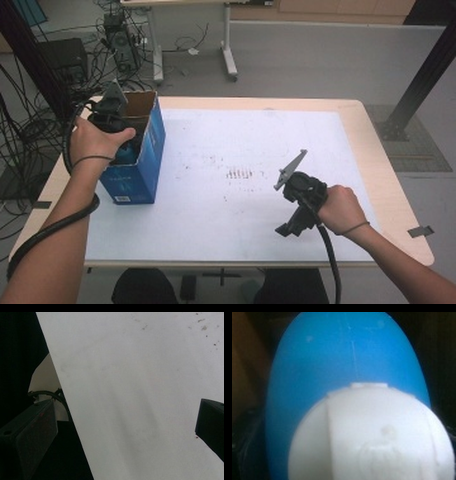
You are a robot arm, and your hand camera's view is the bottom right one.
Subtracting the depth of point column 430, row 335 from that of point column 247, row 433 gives -3.2 cm.
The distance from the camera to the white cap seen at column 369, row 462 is 5.1 cm.
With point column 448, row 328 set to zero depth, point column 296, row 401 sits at -3.3 cm.
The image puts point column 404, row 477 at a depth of 5.2 cm.
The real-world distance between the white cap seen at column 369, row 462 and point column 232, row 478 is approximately 3.9 cm.
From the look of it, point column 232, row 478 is 6.4 cm from the camera.
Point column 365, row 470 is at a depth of 5.1 cm.
